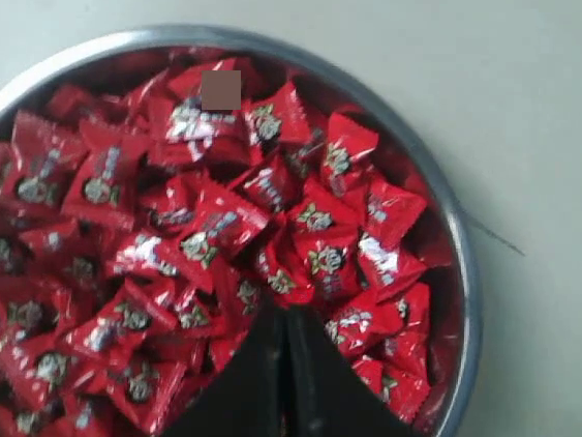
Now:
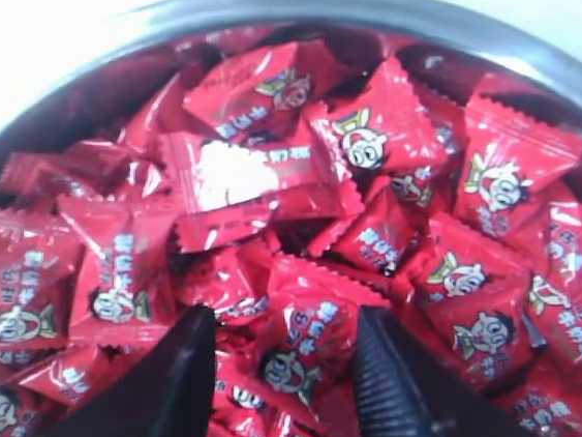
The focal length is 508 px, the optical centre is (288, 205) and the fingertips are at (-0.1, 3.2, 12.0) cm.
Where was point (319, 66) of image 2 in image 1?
[248, 76]
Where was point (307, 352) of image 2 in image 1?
[212, 237]
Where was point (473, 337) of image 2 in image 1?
[319, 259]
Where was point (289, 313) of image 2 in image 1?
[206, 214]
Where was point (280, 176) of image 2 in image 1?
[215, 128]
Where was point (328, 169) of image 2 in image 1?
[245, 134]
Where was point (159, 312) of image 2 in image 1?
[124, 204]
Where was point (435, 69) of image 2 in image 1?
[314, 94]
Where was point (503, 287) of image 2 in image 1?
[341, 231]
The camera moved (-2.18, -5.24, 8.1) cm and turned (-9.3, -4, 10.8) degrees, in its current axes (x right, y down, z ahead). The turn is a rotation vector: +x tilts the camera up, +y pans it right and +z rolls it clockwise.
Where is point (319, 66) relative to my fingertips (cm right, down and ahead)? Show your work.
Same point in image 1: (248, 76)
Lens distortion: small
Corrected for the turn = (248, 76) rotated by (9.3, 4, -10.8) degrees = (250, -8)
Shift in y = -8 - 66 = -74 px
Pixels from centre = -8 - 205 = -213 px
Depth = (focal length · move down - pixels from centre · move ahead) / shift = (508 · (-5.24) - (-213) · 8.1) / (-74) = (-2661.92 - (-1725.3)) / (-74) = -936.62 / (-74) = 12.7 cm
Right of the camera = (x - centre x) · depth / focal length = (319 - 288) · 12.7 / 508 = 0.8 cm
Down from the camera = (y - centre y) · depth / focal length = (66 - 205) · 12.7 / 508 = -3.5 cm
From the fingertips = (right, down, depth) - fingertips = (0.8, -3.5, 12.7) - (-0.1, 3.2, 12.0) = (0.9, -6.7, 0.7) cm
Would closing now pinch that exact spot? no
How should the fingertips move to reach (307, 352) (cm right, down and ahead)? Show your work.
Same point in image 1: (212, 237)
Lens distortion: small
Corrected for the turn = (212, 237) rotated by (9.3, 4, -10.8) degrees = (247, 165)
Shift in y = 165 - 352 = -187 px
Pixels from centre = 165 - 205 = -40 px
Depth = (focal length · move down - pixels from centre · move ahead) / shift = (508 · (-5.24) - (-40) · 8.1) / (-187) = (-2661.92 - (-324)) / (-187) = -2337.92 / (-187) = 12.5 cm
Right of the camera = (x - centre x) · depth / focal length = (307 - 288) · 12.5 / 508 = 0.5 cm
Down from the camera = (y - centre y) · depth / focal length = (352 - 205) · 12.5 / 508 = 3.6 cm
From the fingertips = (right, down, depth) - fingertips = (0.5, 3.6, 12.5) - (-0.1, 3.2, 12.0) = (0.6, 0.4, 0.5) cm
Would closing now pinch that exact spot? yes
